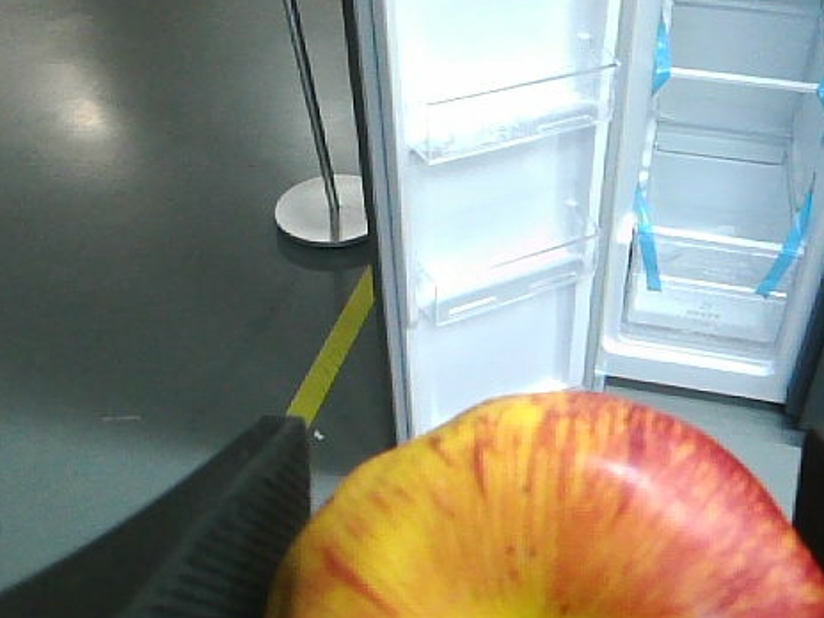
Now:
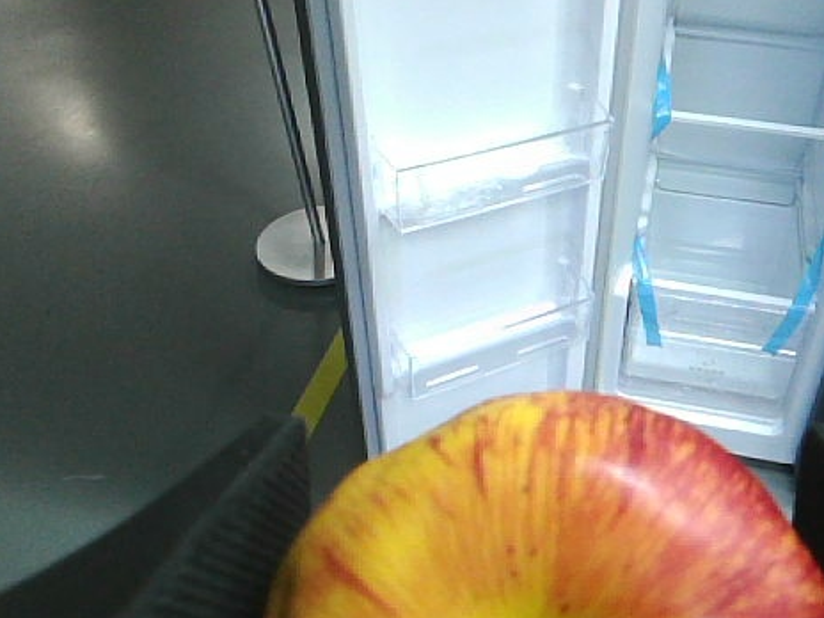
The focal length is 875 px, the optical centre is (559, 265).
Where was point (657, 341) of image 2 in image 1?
[657, 287]
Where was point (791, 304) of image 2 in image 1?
[781, 248]
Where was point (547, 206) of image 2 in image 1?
[558, 150]
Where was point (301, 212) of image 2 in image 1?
[318, 179]
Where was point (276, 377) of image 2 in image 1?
[298, 329]
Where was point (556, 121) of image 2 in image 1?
[567, 65]
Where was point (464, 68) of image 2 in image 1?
[485, 15]
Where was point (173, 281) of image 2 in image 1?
[196, 243]
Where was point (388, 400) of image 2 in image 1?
[412, 329]
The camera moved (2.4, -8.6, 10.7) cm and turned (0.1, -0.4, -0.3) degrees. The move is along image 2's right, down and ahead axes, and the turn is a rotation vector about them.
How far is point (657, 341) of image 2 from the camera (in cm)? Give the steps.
Same point in image 1: (657, 287)
Lens distortion: small
Corrected for the turn = (657, 287) rotated by (-0.1, 0.4, 0.3) degrees = (663, 289)
Parallax in y = 289 − 341 = -52 px
Pixels from centre = 289 − 265 = 24 px
Depth = (focal length × move down − pixels from centre × move ahead) / parallax = (875 × (-8.6) − 24 × 10.7) / (-52) = (-7525 − 256.8) / (-52) = -7781.8 / (-52) = 149.7 cm
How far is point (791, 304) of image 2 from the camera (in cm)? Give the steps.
Same point in image 1: (781, 248)
Lens distortion: small
Corrected for the turn = (781, 248) rotated by (-0.1, 0.4, 0.3) degrees = (788, 251)
Parallax in y = 251 − 304 = -53 px
Pixels from centre = 251 − 265 = -14 px
Depth = (focal length × move down − pixels from centre × move ahead) / parallax = (875 × (-8.6) − (-14) × 10.7) / (-53) = (-7525 − (-149.8)) / (-53) = -7375.2 / (-53) = 139.2 cm
